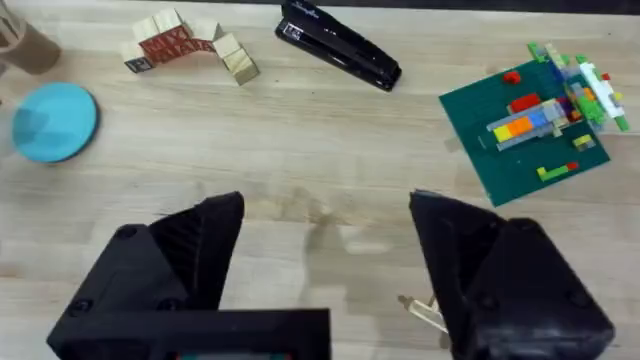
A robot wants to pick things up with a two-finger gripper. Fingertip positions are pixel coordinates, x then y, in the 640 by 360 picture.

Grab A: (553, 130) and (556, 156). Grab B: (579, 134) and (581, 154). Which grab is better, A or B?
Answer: B

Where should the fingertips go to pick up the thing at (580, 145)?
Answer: [[579, 131], [582, 158]]

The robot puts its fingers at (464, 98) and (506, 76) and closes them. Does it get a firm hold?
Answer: No

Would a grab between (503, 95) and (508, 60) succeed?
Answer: Yes

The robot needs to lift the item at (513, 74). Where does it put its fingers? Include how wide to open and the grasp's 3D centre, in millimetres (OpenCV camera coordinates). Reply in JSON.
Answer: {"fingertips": [[506, 91], [515, 66]], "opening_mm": 39, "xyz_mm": [248, -128, 486]}

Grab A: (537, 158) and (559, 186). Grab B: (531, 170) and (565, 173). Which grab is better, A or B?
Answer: A

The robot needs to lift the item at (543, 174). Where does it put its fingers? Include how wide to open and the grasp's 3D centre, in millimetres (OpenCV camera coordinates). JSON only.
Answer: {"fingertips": [[551, 159], [560, 185]], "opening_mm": 34, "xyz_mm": [288, -4, 455]}

